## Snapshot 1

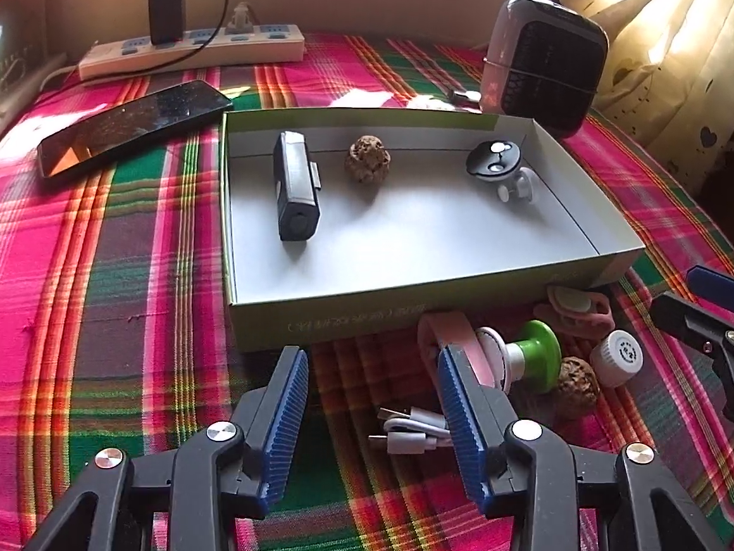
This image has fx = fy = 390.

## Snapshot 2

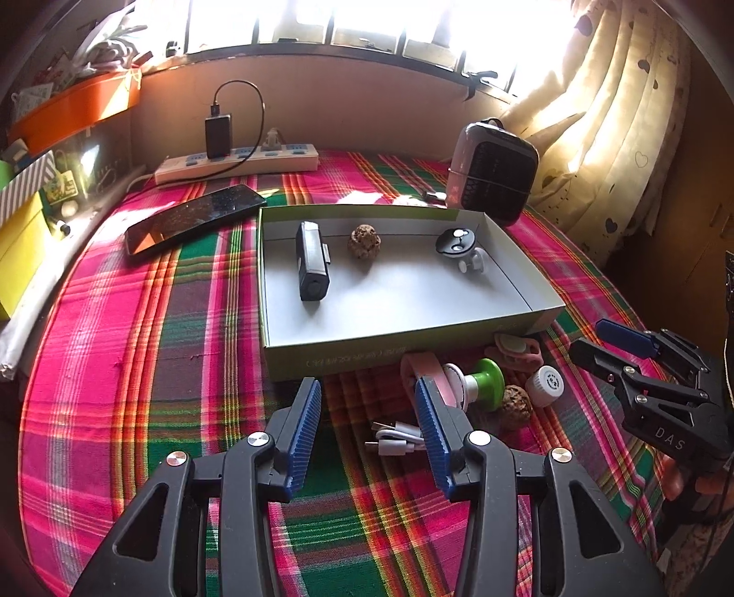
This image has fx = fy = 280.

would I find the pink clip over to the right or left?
Right
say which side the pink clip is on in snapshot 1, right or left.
Right
